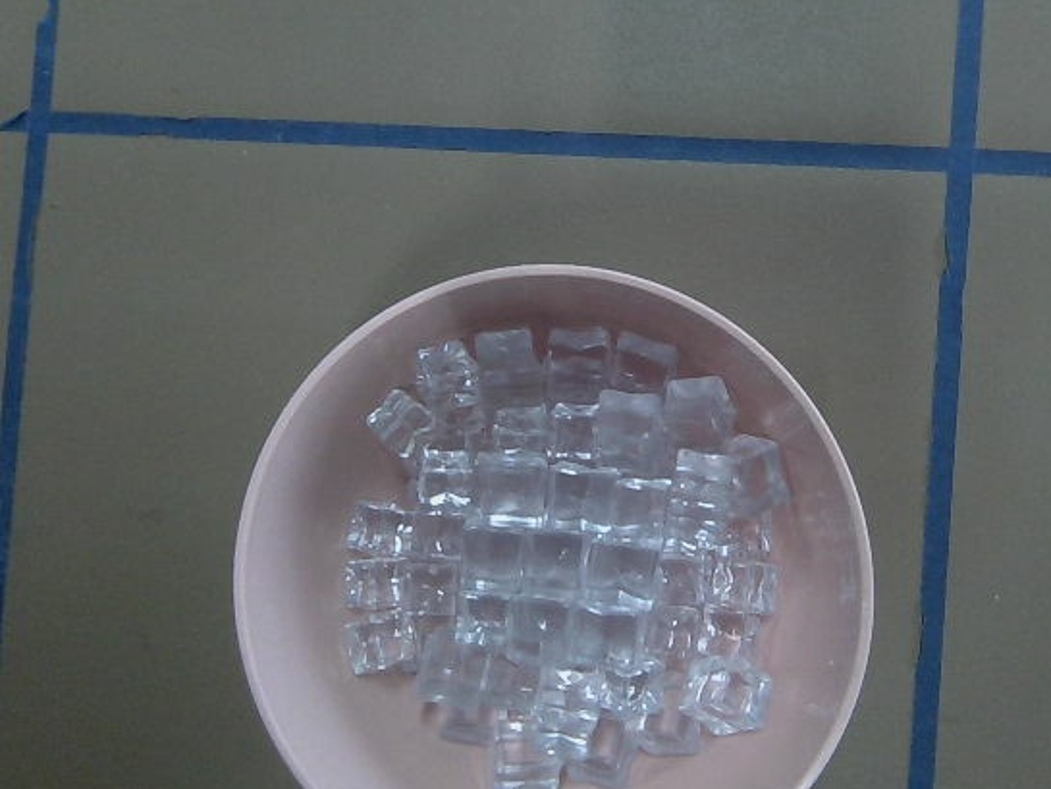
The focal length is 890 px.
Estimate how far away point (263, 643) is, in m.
0.29
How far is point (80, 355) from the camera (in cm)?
40.0
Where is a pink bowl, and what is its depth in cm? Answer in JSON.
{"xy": [353, 737], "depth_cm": 31.6}
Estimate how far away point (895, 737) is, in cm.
36.4
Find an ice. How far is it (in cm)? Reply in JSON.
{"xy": [645, 365], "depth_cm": 33.3}
